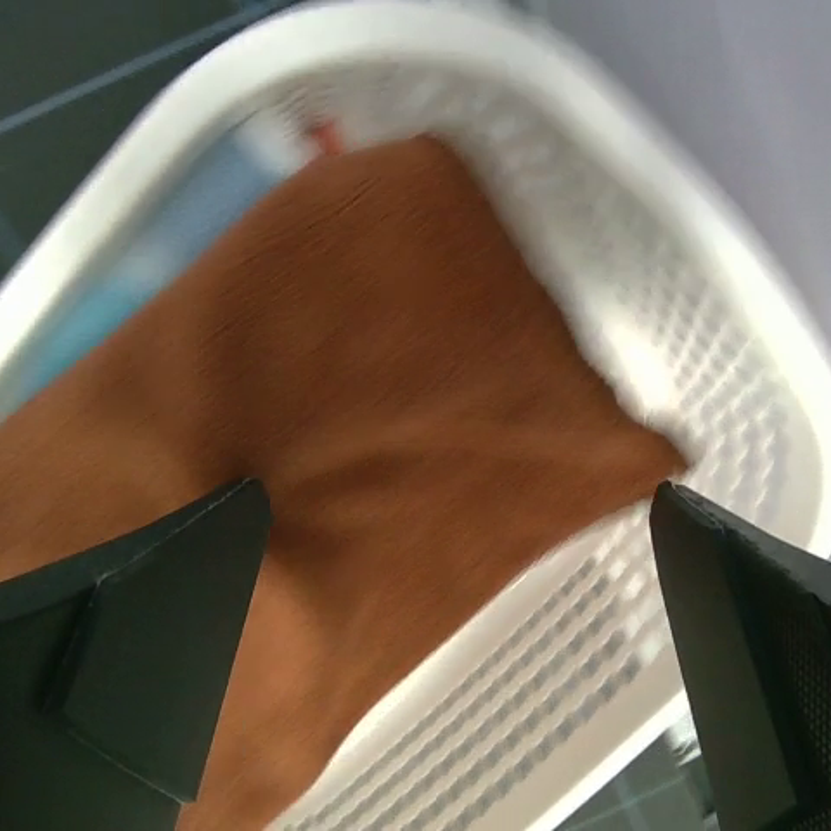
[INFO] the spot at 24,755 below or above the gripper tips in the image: Below.
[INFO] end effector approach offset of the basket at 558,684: 1 cm.
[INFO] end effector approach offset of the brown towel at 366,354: 3 cm.
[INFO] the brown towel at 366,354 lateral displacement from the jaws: Left: 2 cm.
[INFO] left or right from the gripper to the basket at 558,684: Right.
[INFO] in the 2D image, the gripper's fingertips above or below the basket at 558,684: Above.
